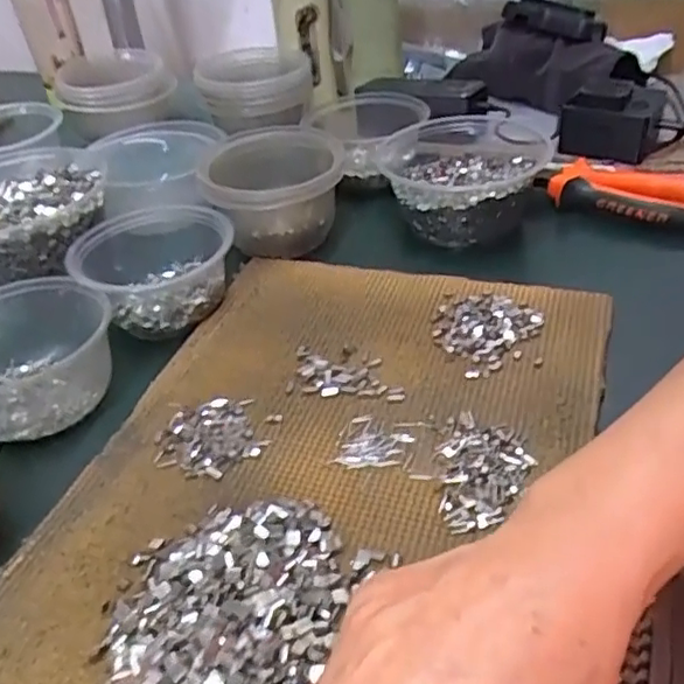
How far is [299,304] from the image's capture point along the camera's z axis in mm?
488

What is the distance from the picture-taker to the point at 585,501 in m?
0.23

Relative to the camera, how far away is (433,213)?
1.713ft

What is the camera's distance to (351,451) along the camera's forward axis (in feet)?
1.23

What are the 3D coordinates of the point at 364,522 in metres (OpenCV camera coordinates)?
(0.011, 0.089, 0.337)

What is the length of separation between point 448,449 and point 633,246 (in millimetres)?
286

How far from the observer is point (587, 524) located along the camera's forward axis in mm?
225

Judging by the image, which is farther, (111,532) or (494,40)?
(494,40)

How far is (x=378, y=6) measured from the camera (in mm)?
701

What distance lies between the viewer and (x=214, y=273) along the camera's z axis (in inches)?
19.35

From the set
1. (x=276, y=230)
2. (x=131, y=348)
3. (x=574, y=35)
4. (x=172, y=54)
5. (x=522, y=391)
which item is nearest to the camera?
(x=522, y=391)

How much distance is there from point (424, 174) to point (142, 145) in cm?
26.9

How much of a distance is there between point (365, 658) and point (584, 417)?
217 mm

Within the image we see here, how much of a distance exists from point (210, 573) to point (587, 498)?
0.17 meters

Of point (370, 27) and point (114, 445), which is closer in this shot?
point (114, 445)

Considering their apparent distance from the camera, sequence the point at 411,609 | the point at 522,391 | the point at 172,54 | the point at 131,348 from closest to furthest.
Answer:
1. the point at 411,609
2. the point at 522,391
3. the point at 131,348
4. the point at 172,54

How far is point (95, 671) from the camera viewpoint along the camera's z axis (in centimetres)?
28.9

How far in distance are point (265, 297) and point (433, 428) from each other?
7.03 inches

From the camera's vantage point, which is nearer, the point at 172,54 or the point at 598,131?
the point at 598,131

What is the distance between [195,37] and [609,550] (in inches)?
37.48

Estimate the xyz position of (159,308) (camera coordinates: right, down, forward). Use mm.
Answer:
(-127, -23, 478)

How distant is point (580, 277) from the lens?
59.0cm

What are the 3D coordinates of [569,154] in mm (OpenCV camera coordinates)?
(204, -168, 614)
